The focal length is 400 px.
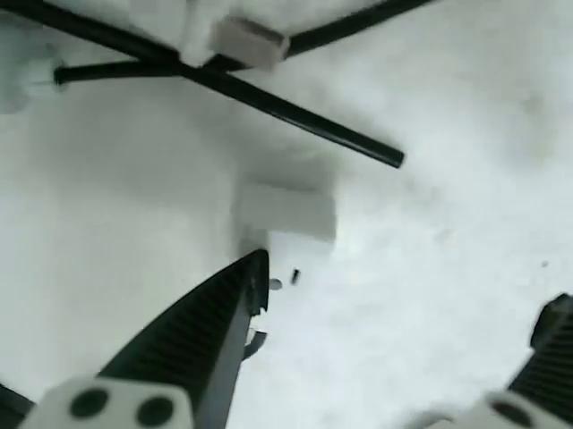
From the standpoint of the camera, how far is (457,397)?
18.9 centimetres

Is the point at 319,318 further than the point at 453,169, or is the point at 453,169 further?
the point at 319,318

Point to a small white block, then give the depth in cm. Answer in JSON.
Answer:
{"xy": [288, 214], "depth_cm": 13.9}

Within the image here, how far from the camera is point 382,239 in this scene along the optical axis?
14.4 cm

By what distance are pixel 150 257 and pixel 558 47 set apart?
0.149 metres

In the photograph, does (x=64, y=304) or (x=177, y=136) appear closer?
(x=177, y=136)

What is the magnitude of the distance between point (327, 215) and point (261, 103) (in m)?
0.046

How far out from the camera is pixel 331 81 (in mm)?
114

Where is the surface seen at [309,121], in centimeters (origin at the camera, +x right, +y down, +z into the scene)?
(0.4, -2.7, 11.8)

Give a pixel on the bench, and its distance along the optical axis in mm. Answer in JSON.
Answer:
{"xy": [466, 179], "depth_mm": 127}

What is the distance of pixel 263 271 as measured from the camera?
133 mm

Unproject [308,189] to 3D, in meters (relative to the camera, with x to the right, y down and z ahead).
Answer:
(0.005, -0.009, 0.136)

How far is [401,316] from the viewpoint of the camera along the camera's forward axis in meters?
0.166

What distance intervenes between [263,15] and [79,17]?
0.164ft

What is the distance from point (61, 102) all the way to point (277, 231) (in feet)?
0.258

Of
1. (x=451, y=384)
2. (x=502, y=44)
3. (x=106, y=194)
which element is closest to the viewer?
(x=502, y=44)

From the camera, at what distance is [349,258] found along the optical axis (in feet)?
0.494

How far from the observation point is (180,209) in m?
0.144

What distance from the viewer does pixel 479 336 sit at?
0.167 metres
